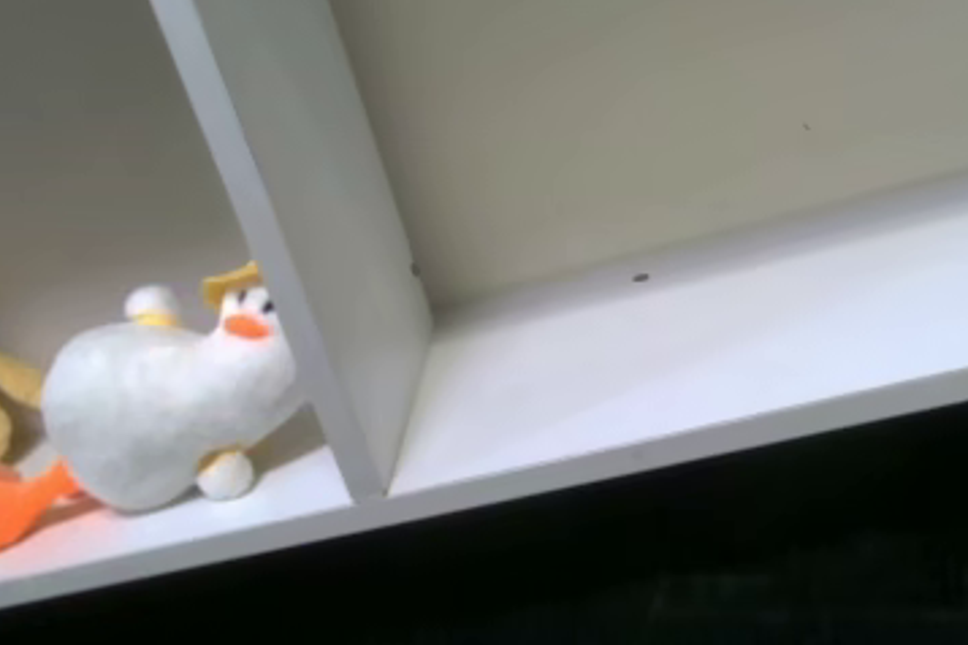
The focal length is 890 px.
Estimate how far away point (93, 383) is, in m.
0.339
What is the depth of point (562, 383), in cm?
36.6
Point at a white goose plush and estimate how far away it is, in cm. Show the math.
Pixel: (166, 397)
Endpoints: (101, 328), (142, 510)
Size in pixels = √((142 − 101)² + (510 − 328)²) = 187 px
True size ≈ 7.4 cm
Distance = focal length × true size / size in pixels = 890 × 7.4 / 187 = 35.2 cm
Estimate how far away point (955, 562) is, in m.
0.332
